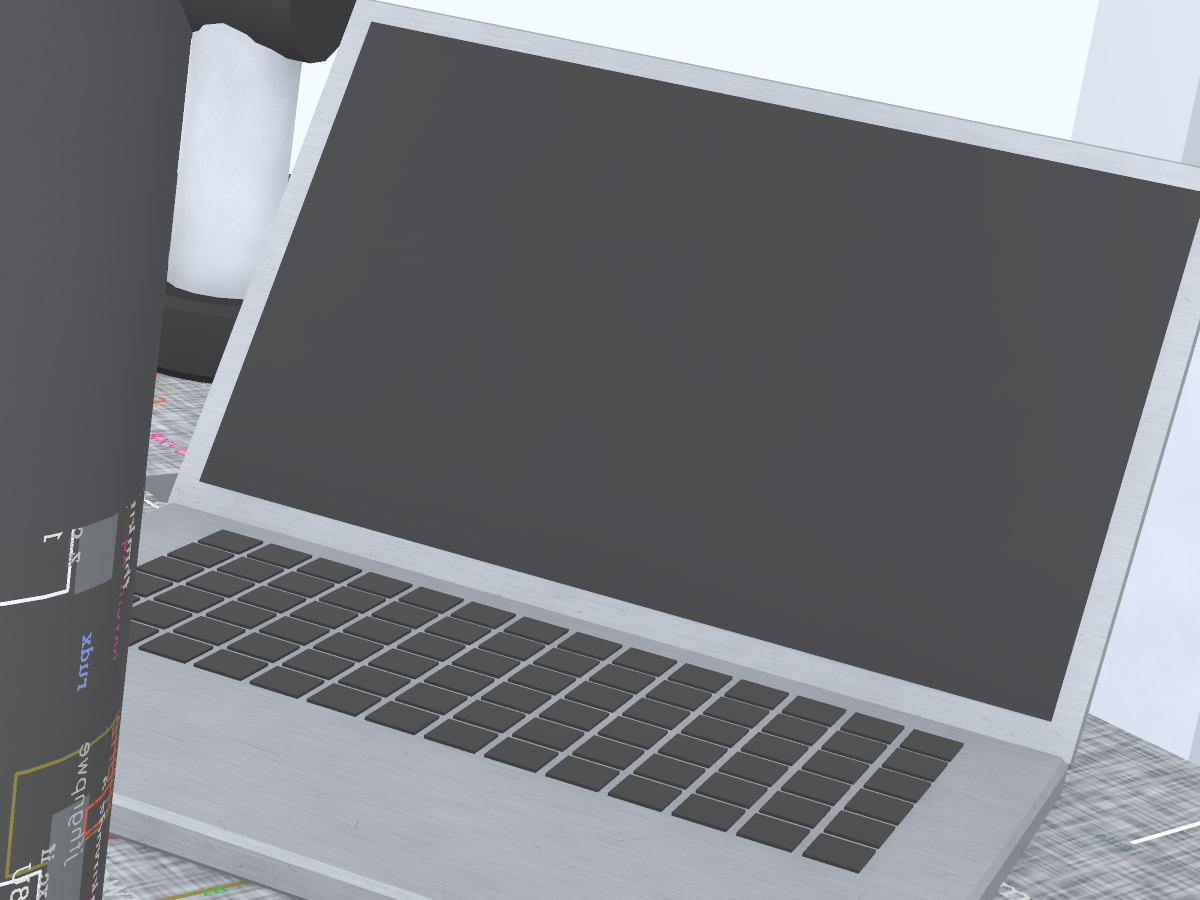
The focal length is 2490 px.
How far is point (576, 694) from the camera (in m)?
0.752
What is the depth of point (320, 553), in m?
0.844
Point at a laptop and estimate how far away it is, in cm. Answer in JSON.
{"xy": [652, 488], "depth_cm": 82.6}
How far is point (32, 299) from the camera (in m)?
0.380
